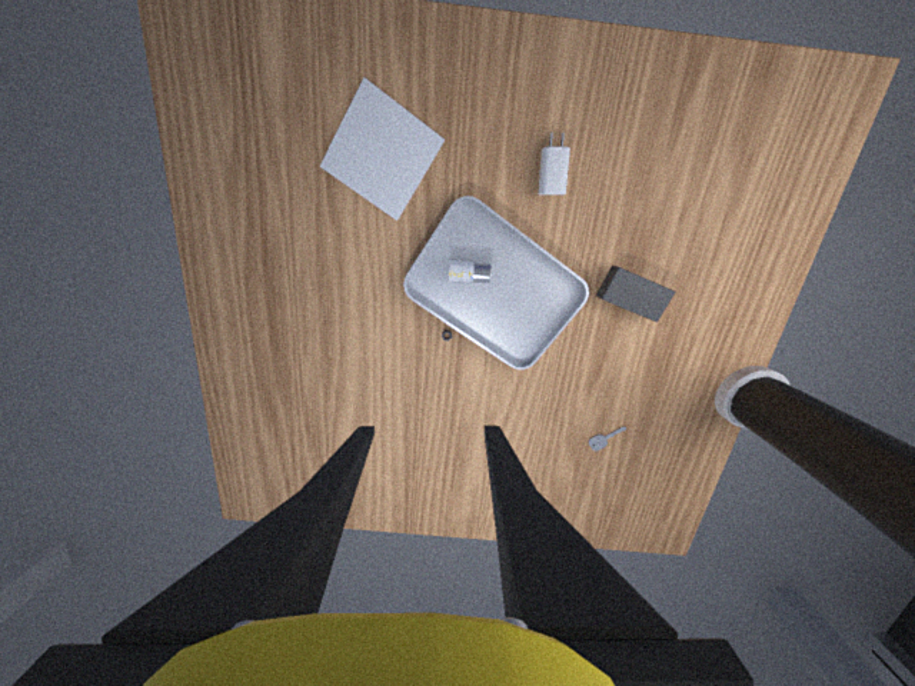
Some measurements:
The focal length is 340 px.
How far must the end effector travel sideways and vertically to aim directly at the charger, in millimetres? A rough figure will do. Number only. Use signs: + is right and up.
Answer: [120, 137]
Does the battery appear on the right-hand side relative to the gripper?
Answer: Yes.
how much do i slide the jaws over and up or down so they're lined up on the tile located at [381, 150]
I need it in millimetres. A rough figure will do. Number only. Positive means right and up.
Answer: [-74, 158]
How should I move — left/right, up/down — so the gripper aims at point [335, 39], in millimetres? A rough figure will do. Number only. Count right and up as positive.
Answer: [-115, 262]
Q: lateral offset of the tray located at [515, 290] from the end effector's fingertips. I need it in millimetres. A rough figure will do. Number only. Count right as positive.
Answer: 88
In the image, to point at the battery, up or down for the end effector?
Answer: up
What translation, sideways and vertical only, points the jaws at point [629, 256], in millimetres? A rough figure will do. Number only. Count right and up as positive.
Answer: [229, 41]
